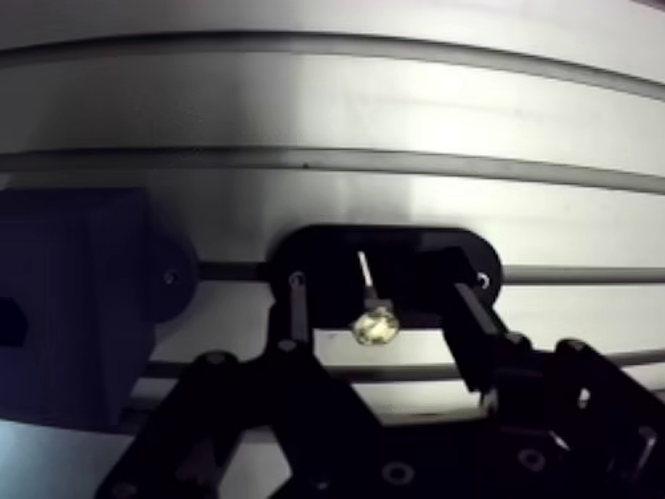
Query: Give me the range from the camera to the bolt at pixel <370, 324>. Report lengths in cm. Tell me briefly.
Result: 17.9 cm from the camera.
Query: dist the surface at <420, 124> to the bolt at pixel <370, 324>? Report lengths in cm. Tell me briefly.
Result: Around 9.1 cm, point to point.
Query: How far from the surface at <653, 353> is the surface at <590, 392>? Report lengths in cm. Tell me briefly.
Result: ~19.3 cm
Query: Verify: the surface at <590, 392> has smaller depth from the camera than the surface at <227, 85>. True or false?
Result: true
